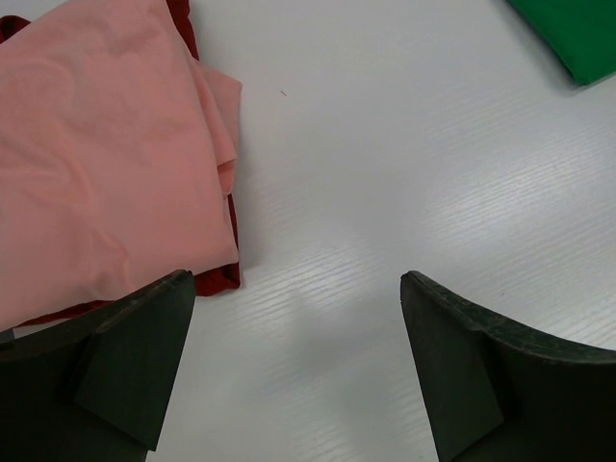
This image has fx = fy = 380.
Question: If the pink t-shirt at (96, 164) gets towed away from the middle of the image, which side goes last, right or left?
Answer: Right.

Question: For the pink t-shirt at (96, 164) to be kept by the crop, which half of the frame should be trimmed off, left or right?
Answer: Right.

